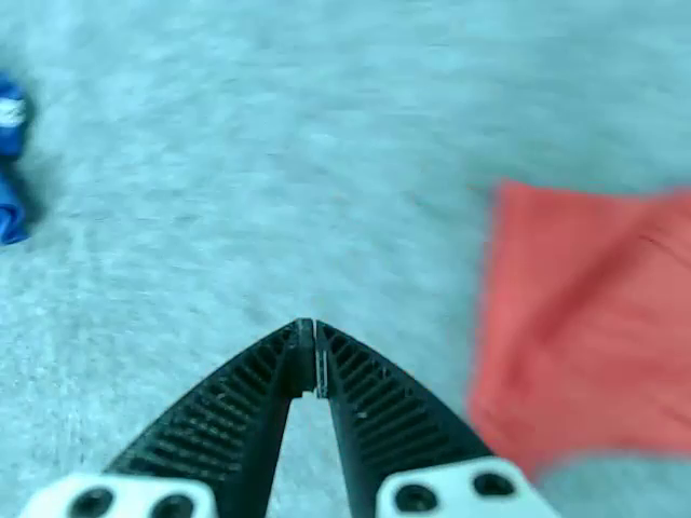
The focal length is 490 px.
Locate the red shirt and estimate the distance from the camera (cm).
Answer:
[588,336], 24.4 cm

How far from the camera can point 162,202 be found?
23.7 cm

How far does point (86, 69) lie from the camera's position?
0.237 meters

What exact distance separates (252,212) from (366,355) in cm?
14.0

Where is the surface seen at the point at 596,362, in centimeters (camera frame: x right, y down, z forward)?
(13.1, 5.4, 24.5)

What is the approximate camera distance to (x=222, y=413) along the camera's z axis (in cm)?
9.4

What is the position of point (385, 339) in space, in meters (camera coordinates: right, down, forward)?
(0.027, 0.042, 0.242)

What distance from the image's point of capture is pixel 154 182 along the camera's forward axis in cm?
23.7

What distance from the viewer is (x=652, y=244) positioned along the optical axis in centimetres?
24.3

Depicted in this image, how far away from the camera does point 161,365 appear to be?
9.41 inches

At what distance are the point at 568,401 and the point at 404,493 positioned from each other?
0.205 meters

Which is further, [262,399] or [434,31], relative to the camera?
[434,31]

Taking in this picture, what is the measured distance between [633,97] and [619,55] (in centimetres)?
2.2

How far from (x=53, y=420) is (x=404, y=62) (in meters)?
0.243

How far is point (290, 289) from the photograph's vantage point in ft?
0.789

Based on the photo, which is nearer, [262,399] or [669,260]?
[262,399]

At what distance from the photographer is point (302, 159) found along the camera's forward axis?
0.238 meters

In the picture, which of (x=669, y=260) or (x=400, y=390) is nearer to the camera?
(x=400, y=390)
